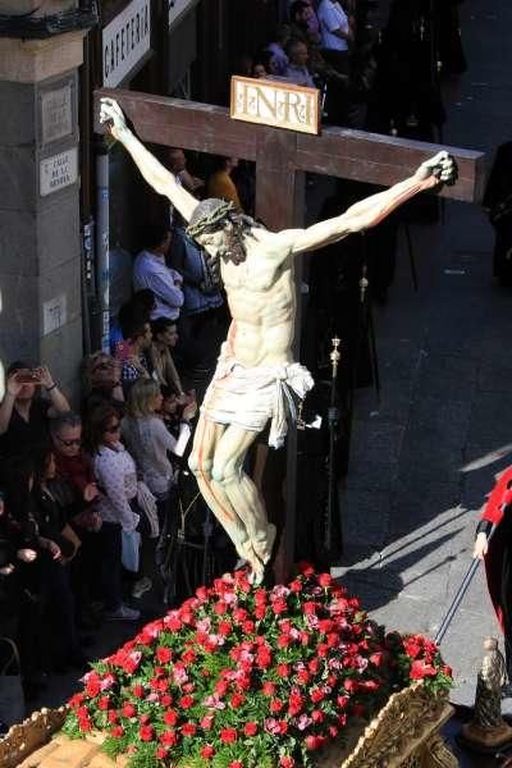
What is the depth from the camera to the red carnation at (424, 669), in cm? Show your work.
Edges: (409, 671), (436, 671)
Physical size across the view: about 13.2 cm
Size in pixels = 436 - 409 = 27 px
Focal length: about 2220 px
Distance = focal length * physical size / size in pixels = 2220 * 13.2 / 27 = 1085.3 cm
